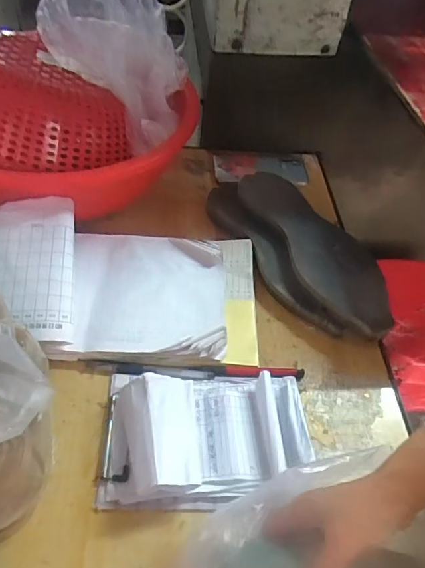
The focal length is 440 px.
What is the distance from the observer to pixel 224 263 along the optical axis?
628 mm

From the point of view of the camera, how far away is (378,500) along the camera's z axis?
0.342 meters

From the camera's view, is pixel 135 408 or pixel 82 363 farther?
pixel 82 363

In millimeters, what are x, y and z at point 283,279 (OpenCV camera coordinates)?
(93, -5, 586)

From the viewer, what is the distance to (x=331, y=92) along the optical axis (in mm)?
788

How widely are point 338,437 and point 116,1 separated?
0.651m

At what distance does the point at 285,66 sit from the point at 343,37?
9.3cm

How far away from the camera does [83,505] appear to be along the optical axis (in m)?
0.418

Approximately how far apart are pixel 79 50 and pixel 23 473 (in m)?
0.490

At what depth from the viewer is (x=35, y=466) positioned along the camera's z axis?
38.8 centimetres

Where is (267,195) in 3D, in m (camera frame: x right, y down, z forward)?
(0.082, -0.132, 0.674)

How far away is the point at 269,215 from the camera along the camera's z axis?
0.654 meters

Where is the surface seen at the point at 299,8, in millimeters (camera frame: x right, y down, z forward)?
(124, -394, 653)

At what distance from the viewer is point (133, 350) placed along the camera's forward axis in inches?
19.91

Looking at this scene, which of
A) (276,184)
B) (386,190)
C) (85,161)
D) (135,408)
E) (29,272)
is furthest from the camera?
(386,190)

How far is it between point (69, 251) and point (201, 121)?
42.9cm

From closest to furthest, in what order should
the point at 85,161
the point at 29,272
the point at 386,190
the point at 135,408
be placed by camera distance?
1. the point at 135,408
2. the point at 29,272
3. the point at 85,161
4. the point at 386,190

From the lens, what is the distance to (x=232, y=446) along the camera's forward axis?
0.453m

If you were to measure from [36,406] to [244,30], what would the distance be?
609 millimetres

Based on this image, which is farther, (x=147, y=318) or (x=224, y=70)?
(x=224, y=70)

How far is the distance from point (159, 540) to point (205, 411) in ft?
0.428

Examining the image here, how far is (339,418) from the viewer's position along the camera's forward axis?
50.7cm
